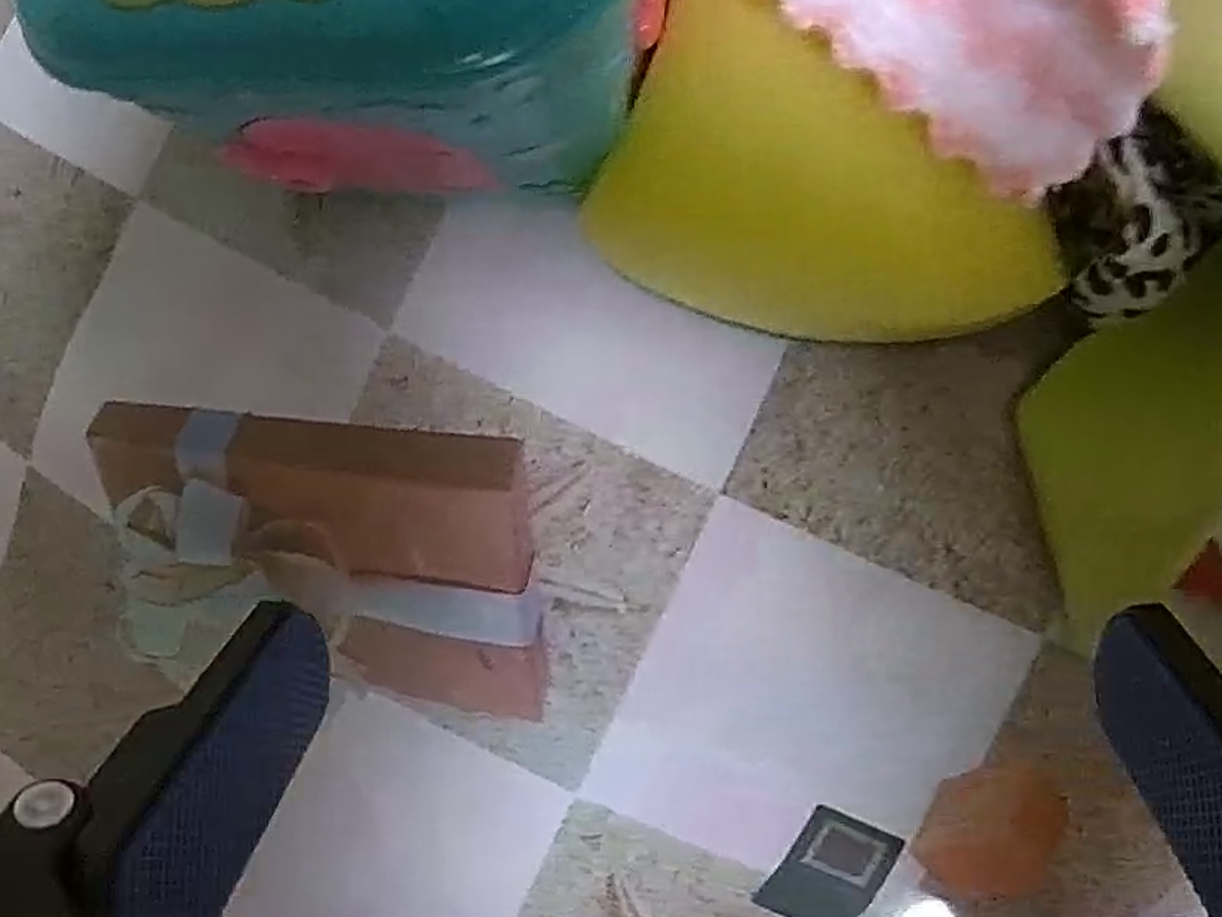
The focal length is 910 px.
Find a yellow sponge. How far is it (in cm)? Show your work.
Location: (763, 192)
Endpoints: (673, 298), (872, 83)
Size in pixels = √((872 - 673)² + (298 - 83)²) = 293 px
Real size ≈ 4.5 cm
Depth = focal length · real size / size in pixels = 910 · 4.5 / 293 = 14.0 cm
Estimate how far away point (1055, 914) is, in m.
0.15
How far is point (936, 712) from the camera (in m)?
0.15
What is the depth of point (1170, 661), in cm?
8.8
